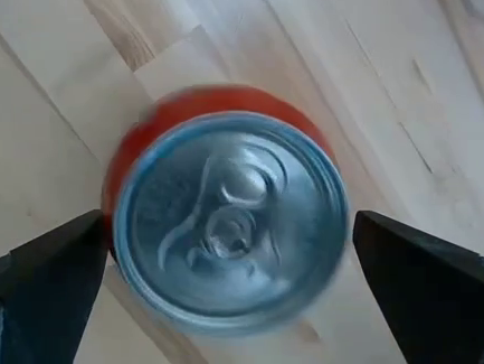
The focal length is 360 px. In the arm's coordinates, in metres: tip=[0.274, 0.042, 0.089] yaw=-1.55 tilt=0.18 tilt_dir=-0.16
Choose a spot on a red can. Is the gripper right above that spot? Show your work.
Red can: at (219, 213)
Going straight down, the gripper lands at: (232, 228)
Offset right in the image ≈ -0.005 m
Offset up in the image ≈ 0.008 m
Image right, in the arm's axes = (cos(yaw), sin(yaw)) = (cos(-1.55), sin(-1.55)) = (0.021, -1.000)
Image up, in the arm's axes = (-sin(yaw), cos(yaw)) = (1.000, 0.021)
Move = offset right × image right + offset up × image up = -0.005 × (0.021, -1.000) + 0.008 × (1.000, 0.021) = (0.008, 0.005) m
Goal = tip + move = (0.274, 0.042) + (0.008, 0.005) = (0.282, 0.047) m
Distance to move = √(0.008² + 0.005²) = 0.009 m
Lined up (within 0.02 m)? 0.009 < 0.02, so yes
